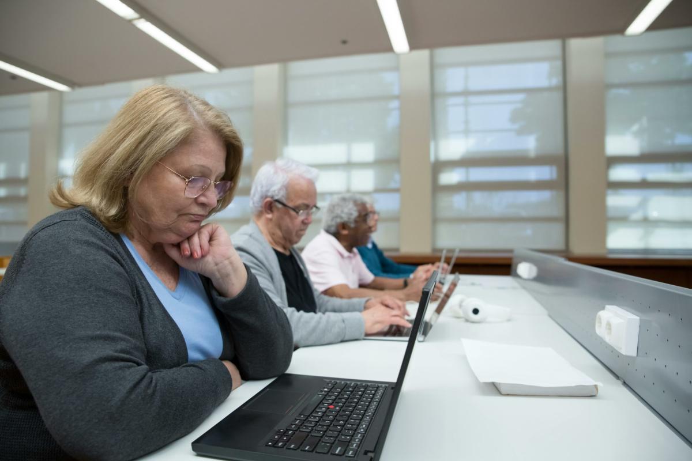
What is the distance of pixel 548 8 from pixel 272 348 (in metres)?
3.42

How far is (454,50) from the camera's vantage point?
5.56 metres

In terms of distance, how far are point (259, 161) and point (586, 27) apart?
154 inches

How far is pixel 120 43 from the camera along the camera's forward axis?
3.81 metres

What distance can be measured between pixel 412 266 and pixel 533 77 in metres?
2.93

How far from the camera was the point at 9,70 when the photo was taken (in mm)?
4402

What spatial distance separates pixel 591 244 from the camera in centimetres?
497

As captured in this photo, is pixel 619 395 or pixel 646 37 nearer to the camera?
pixel 619 395

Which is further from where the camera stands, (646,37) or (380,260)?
(646,37)

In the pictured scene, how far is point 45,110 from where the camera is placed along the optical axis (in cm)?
695

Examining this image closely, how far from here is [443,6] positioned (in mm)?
3221

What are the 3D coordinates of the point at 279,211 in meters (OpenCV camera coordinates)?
(-0.29, -0.08, 1.89)

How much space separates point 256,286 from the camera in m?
1.08

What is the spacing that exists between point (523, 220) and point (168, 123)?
5166mm

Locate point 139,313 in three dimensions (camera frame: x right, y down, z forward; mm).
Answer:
(-410, 164, 859)

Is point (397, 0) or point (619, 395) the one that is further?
point (397, 0)

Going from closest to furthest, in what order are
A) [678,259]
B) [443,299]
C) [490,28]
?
[443,299], [490,28], [678,259]

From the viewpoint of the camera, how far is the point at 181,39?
368 cm

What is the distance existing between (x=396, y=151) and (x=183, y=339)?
16.5ft

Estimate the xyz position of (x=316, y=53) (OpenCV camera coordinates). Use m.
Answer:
(-0.28, -1.68, 4.12)

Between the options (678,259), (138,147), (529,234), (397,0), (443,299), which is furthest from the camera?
(529,234)

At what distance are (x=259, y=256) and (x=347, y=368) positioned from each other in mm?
574

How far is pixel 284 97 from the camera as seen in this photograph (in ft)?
19.9
